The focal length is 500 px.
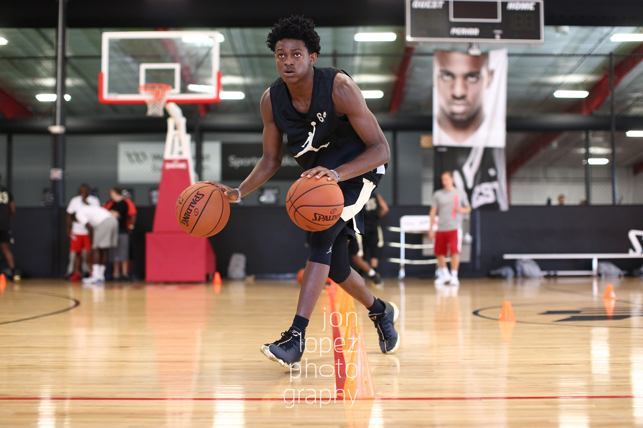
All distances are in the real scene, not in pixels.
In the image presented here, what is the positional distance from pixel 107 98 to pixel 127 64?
1.75 meters

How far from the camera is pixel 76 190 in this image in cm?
1671

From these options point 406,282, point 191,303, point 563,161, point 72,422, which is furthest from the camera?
point 563,161

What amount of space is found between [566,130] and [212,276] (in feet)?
32.8

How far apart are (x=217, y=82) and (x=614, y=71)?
10177 mm

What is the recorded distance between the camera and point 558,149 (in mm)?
17590

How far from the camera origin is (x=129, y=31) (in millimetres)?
10849

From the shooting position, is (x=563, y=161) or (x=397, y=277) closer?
(x=397, y=277)

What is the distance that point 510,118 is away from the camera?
1287cm

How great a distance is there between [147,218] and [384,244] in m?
4.24

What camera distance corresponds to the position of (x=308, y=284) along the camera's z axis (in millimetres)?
2220

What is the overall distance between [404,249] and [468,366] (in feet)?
21.9

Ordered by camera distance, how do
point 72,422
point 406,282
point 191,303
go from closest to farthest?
1. point 72,422
2. point 191,303
3. point 406,282

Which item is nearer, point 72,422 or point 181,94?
point 72,422

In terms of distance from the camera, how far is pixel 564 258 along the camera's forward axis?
9.04 m

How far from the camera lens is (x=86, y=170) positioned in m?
16.6

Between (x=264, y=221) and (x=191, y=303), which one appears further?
(x=264, y=221)

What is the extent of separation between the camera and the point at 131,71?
9.50 meters

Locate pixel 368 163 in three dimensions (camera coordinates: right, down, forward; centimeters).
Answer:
(21, -22, 220)

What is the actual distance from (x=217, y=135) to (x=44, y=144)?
5624mm

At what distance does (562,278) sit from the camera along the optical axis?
8692 millimetres

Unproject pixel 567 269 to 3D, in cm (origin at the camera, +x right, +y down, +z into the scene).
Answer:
(441, 100, 904)

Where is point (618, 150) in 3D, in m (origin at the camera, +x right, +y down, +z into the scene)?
(9.52, -2.02, 16.17)
